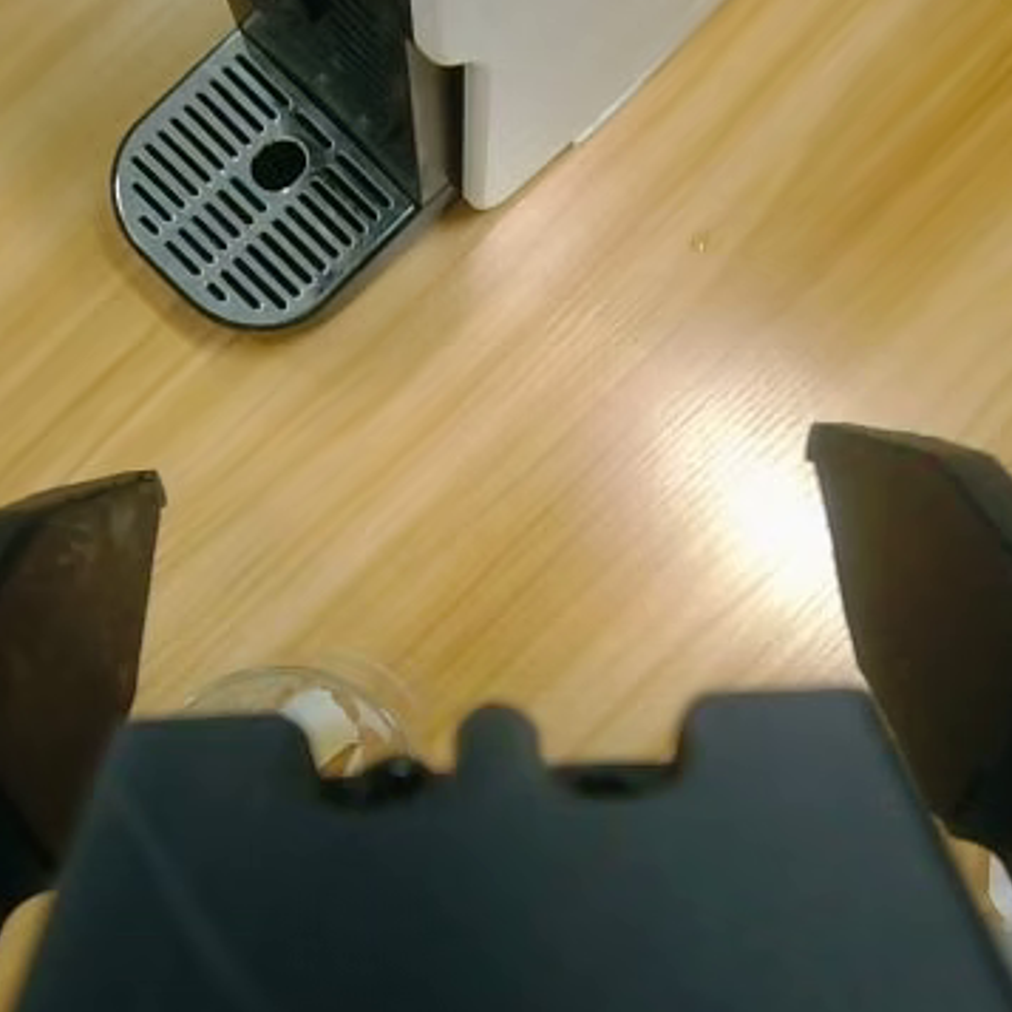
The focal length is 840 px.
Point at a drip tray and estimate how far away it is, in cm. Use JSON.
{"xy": [250, 197], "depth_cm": 27.2}
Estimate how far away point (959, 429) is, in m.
0.302
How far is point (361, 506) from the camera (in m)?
0.294
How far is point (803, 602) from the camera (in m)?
0.297
